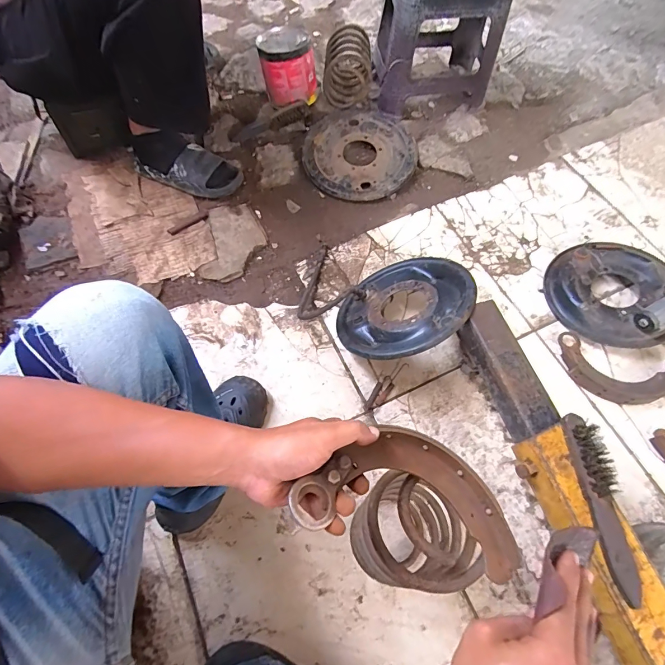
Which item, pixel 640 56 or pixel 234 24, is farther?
pixel 234 24

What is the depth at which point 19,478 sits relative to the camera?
27.5 centimetres

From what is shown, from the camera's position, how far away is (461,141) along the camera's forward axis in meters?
1.054

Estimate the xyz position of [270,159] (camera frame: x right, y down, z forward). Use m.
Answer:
(-0.173, -0.481, 1.070)

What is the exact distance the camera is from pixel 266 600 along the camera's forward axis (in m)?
0.625

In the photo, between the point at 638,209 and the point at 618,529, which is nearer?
the point at 618,529

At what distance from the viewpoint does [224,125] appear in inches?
43.42

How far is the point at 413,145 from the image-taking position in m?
1.022

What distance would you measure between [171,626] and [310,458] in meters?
0.511

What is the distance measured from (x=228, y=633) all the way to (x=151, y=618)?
4.93 inches

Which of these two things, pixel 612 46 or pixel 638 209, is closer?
pixel 638 209

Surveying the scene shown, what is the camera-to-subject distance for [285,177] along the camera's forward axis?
3.398ft

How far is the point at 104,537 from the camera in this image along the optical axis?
339mm

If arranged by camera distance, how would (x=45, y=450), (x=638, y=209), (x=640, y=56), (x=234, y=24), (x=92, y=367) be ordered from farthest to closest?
1. (x=234, y=24)
2. (x=640, y=56)
3. (x=638, y=209)
4. (x=92, y=367)
5. (x=45, y=450)

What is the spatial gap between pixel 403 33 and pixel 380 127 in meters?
0.209

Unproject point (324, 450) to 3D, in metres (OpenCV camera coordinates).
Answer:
(-0.006, 0.100, 0.328)

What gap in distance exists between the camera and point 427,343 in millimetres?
648

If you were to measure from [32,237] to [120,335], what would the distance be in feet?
2.612

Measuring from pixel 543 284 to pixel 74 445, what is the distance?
0.910 m

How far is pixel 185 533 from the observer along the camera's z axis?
25.91 inches

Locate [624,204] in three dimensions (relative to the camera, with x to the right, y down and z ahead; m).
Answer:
(0.738, -0.323, 0.972)

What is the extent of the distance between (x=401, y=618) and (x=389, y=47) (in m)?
1.261

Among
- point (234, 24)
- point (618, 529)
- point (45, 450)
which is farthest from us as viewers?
point (234, 24)
